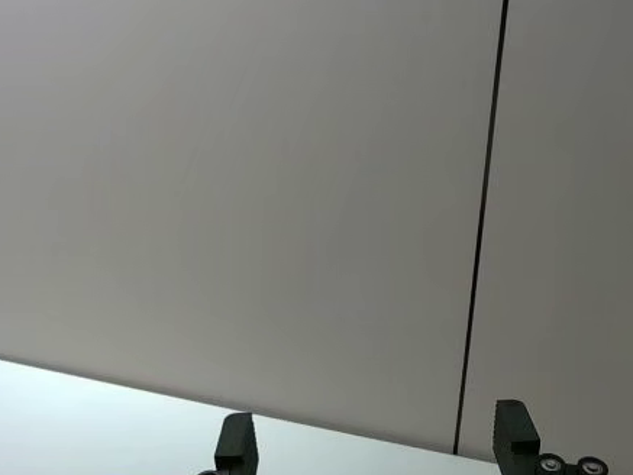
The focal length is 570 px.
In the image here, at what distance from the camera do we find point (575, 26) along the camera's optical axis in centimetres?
42.0

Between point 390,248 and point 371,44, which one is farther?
point 390,248

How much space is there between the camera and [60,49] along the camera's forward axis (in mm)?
574

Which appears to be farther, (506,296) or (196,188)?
(196,188)

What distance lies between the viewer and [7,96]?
0.610 meters

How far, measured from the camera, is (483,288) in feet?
1.653

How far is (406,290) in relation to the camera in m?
0.530

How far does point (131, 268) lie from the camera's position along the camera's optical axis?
0.629 m

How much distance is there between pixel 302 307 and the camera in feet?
1.882

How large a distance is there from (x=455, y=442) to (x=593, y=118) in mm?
337

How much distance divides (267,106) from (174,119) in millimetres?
96

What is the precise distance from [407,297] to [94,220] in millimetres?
341

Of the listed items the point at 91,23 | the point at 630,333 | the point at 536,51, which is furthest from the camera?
the point at 91,23

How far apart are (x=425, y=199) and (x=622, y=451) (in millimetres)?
304

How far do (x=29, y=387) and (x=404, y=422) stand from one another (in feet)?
1.430

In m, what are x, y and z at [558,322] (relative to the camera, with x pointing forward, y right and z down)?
(0.488, 0.215, 0.075)

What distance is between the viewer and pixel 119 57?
1.824ft

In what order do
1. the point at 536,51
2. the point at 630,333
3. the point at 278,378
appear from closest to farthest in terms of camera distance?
1. the point at 536,51
2. the point at 630,333
3. the point at 278,378

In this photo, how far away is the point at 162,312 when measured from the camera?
0.632m

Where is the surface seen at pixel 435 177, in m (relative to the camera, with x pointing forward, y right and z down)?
(0.490, 0.103, -0.051)

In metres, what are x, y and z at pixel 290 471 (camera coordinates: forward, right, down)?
(0.541, -0.025, 0.227)

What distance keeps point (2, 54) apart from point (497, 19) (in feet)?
1.555
